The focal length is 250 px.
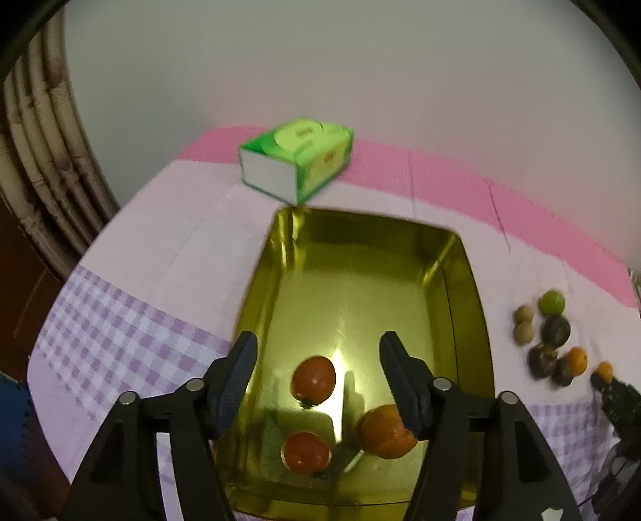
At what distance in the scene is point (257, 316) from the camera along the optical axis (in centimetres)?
18.2

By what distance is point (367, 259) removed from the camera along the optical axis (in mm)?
240

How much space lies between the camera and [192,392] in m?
0.069

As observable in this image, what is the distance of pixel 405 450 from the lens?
118 millimetres

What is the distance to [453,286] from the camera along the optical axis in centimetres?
20.7

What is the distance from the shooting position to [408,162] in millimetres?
367

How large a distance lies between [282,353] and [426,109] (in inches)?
16.23

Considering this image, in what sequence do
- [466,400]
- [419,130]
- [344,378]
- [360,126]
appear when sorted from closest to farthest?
[466,400]
[344,378]
[419,130]
[360,126]

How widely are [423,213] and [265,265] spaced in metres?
0.217

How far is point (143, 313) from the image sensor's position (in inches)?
7.52

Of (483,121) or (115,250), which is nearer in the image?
(115,250)

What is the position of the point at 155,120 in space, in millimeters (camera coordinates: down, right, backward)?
(-387, -419, -440)

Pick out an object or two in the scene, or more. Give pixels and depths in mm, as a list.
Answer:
- green tissue box (299, 160): 242 mm
- cloth-covered tabletop (168, 256): 232 mm
- shiny gold tray (467, 304): 179 mm

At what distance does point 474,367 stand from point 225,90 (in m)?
0.571

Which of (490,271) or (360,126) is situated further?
(360,126)

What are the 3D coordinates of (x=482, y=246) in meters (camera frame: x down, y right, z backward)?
(-0.032, 0.210, -0.267)

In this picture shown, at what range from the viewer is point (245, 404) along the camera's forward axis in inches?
6.12

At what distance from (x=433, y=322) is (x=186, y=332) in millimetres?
217
